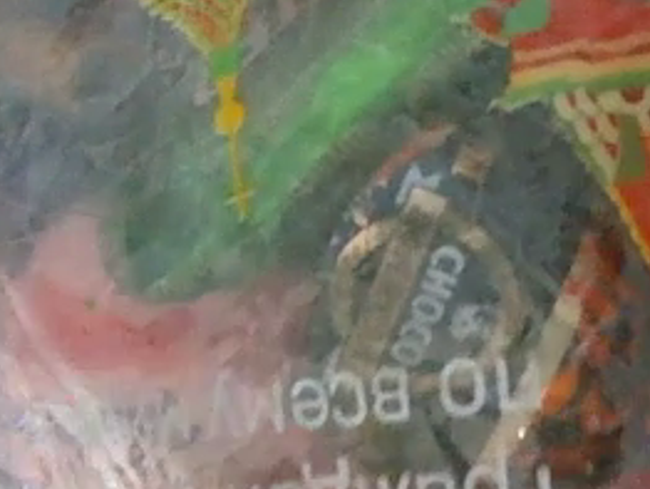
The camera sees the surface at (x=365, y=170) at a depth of 0.075 m.
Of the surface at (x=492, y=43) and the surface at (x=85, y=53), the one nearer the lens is the surface at (x=492, y=43).
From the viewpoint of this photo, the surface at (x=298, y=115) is 0.078 m away.
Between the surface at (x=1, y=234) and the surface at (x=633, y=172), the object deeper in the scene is the surface at (x=1, y=234).
